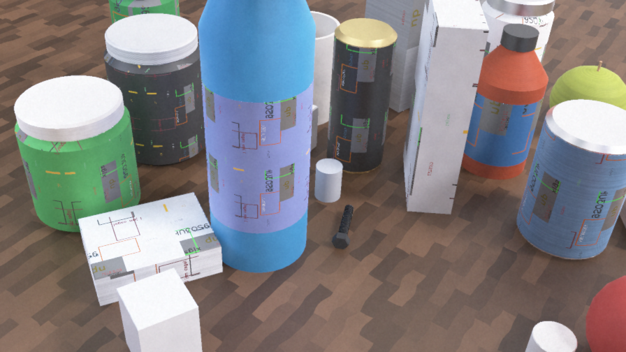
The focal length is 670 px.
What's the length of the vector from the block at x=160, y=315 to the bolt at x=342, y=233? -> roughly 17.8 cm
What's the length of the vector from the box at x=149, y=244 to the point at x=333, y=72? -> roughly 21.3 cm
What's the length of the vector from the point at x=135, y=136 to the point at x=404, y=204? -> roughly 24.6 cm
What's the length of the vector from the point at x=464, y=84 to the point at x=475, y=63? -> roughly 1.9 cm
What's the length of the vector from the point at x=578, y=209 to the point at x=93, y=121? -> roughly 36.7 cm
What's the distance from my viewpoint to the box at x=149, y=244? -> roughly 49.8 cm
